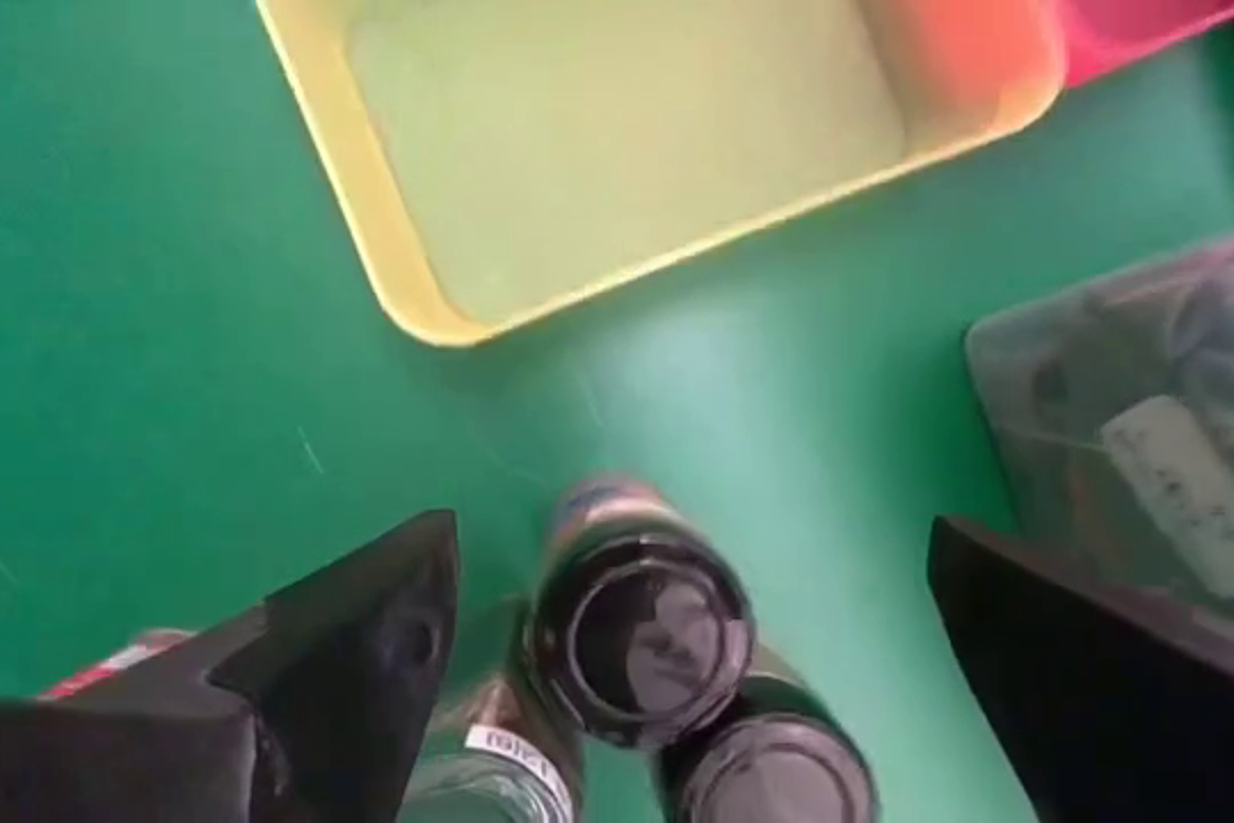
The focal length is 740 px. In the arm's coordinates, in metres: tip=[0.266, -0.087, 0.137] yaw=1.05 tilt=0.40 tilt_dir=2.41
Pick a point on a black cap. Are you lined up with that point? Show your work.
Black cap: at (645, 618)
Going straight down, the gripper lands at: (661, 508)
Offset right in the image ≈ -0.005 m
Offset up in the image ≈ -0.020 m
Image right, in the arm's axes = (cos(yaw), sin(yaw)) = (cos(1.05), sin(1.05)) = (0.498, 0.867)
Image up, in the arm's axes = (-sin(yaw), cos(yaw)) = (-0.867, 0.498)
Move = offset right * image right + offset up * image up = -0.005 * (0.498, 0.867) + (-0.020) * (-0.867, 0.498) = (0.015, -0.014) m
Goal = tip + move = (0.266, -0.087) + (0.015, -0.014) = (0.281, -0.101) m
Length of the move = sqrt(0.015^2 + (-0.014)^2) = 0.021 m
Lined up (within 0.02 m)? 0.021 >= 0.02, so no
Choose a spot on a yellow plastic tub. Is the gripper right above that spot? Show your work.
Yellow plastic tub: at (563, 138)
Going straight down, the gripper lands at: (661, 508)
Offset right in the image ≈ -0.022 m
Offset up in the image ≈ 0.113 m
Image right, in the arm's axes = (cos(yaw), sin(yaw)) = (cos(1.05), sin(1.05)) = (0.498, 0.867)
Image up, in the arm's axes = (-sin(yaw), cos(yaw)) = (-0.867, 0.498)
Move = offset right * image right + offset up * image up = -0.022 * (0.498, 0.867) + 0.113 * (-0.867, 0.498) = (-0.109, 0.037) m
Goal = tip + move = (0.266, -0.087) + (-0.109, 0.037) = (0.157, -0.050) m
Length of the move = sqrt((-0.109)^2 + 0.037^2) = 0.115 m
Lined up (within 0.02 m)? 0.115 >= 0.02, so no
